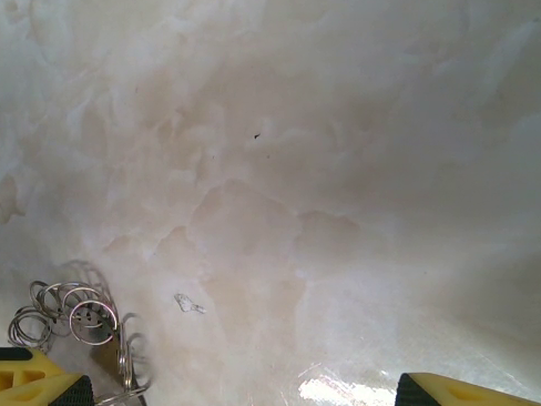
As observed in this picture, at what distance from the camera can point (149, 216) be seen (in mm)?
178

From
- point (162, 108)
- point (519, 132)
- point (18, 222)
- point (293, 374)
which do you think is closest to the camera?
point (519, 132)

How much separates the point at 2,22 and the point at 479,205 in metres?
0.255

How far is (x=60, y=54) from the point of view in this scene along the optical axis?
204mm

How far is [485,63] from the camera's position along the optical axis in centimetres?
10.3

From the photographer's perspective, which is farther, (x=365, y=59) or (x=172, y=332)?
(x=172, y=332)

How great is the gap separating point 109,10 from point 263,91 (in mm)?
88

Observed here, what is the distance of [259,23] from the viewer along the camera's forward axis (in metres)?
0.137

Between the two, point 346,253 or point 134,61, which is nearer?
point 346,253

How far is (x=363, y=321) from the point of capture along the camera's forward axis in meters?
0.126

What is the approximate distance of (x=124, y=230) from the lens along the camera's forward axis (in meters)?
0.188

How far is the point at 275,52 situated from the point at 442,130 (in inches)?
2.18

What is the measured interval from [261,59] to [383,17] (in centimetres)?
3.9

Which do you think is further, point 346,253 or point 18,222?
point 18,222

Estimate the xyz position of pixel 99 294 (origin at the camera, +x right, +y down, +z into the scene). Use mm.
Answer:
(-84, 45, 206)

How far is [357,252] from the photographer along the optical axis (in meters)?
0.125

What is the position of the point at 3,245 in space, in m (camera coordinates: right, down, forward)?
(-0.171, 0.027, 0.267)

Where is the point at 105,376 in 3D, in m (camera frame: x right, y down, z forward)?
(-0.083, 0.088, 0.210)

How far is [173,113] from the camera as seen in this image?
0.163 meters

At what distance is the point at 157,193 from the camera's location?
173 mm

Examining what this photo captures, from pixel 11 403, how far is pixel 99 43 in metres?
0.157

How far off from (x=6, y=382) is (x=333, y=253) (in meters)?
0.157

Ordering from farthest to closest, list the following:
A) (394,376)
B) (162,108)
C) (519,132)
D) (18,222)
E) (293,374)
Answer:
(18,222), (162,108), (293,374), (394,376), (519,132)
